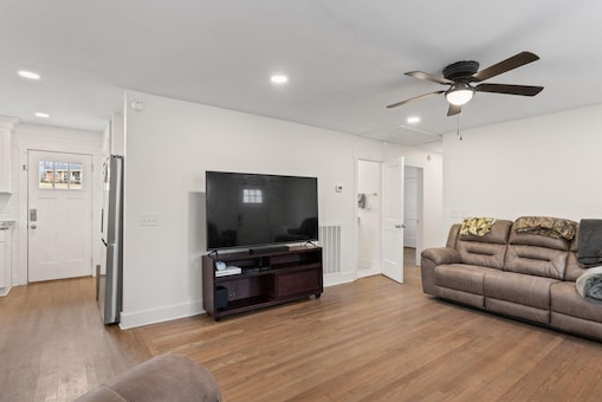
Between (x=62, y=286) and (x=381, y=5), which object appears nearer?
(x=381, y=5)

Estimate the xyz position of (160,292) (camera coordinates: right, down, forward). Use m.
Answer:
(-1.56, 1.02, 3.54)

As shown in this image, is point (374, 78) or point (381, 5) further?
point (374, 78)

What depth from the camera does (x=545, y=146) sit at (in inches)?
169

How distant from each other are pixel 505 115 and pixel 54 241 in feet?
23.1

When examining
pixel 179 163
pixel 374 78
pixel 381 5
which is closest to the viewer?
pixel 381 5

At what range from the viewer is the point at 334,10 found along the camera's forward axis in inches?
80.0

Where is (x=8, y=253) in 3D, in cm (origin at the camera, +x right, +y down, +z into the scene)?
(-420, 76, 463)

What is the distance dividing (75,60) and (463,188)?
5.28 meters

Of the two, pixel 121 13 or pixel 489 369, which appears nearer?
pixel 121 13

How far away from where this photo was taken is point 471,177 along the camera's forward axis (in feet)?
16.7

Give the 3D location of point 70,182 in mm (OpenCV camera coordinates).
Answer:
(-3785, -296, 5298)

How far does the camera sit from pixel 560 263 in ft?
11.9

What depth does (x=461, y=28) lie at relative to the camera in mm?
2217

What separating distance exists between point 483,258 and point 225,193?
349cm

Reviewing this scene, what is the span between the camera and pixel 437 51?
2.53 meters

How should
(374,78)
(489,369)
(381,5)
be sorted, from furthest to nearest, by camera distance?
(374,78), (489,369), (381,5)

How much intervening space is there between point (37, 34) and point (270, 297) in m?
3.32

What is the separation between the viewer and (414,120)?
4545 mm

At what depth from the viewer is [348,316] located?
3.69 metres

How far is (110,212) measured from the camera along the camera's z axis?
11.1 feet

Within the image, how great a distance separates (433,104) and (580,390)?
303 centimetres

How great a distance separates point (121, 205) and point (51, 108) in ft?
6.42
